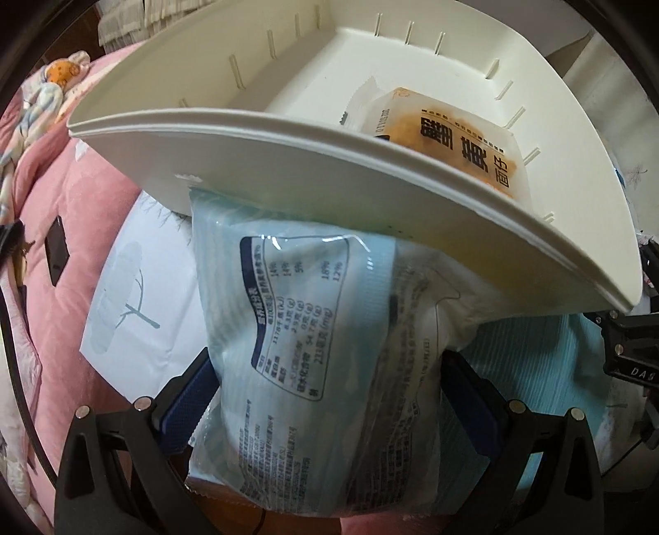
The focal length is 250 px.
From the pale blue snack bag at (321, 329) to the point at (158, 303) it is 10.6 centimetres.
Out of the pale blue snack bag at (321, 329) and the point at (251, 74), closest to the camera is the pale blue snack bag at (321, 329).
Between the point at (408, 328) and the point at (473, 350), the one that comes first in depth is the point at (408, 328).
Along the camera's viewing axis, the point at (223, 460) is 8.2 centimetres out.
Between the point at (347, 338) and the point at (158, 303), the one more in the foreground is the point at (347, 338).
